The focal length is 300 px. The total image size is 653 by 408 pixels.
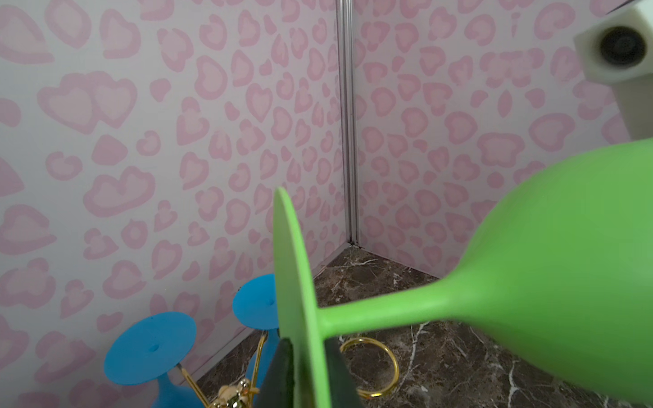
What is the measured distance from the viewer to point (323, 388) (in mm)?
71

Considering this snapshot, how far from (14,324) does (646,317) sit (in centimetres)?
58.6

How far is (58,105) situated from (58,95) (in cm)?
1.2

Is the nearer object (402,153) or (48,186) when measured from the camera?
(48,186)

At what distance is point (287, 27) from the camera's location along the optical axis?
651mm

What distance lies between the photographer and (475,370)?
0.592 metres

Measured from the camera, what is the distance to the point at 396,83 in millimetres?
776

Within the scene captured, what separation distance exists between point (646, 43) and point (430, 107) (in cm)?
62.5

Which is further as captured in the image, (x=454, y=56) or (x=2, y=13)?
(x=454, y=56)

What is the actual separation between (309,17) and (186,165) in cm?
44.5

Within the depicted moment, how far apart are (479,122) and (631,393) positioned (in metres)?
0.701

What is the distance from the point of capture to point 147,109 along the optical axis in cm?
46.0

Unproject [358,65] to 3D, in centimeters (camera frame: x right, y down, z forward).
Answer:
(8.5, -35.7, 81.3)

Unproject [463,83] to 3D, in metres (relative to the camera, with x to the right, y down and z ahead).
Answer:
(0.308, -0.257, 0.694)

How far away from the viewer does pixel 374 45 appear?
771 millimetres

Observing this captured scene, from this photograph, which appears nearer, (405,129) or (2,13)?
(2,13)

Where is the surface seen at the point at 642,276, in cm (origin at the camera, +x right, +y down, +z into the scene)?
(7.9, 1.6, 8.3)

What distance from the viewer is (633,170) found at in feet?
0.319

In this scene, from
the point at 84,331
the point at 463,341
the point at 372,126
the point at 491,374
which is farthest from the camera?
the point at 372,126

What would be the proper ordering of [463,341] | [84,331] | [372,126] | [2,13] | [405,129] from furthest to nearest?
[372,126], [405,129], [463,341], [84,331], [2,13]

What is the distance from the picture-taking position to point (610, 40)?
0.548ft

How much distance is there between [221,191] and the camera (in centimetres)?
59.9

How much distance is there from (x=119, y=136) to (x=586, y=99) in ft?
2.695
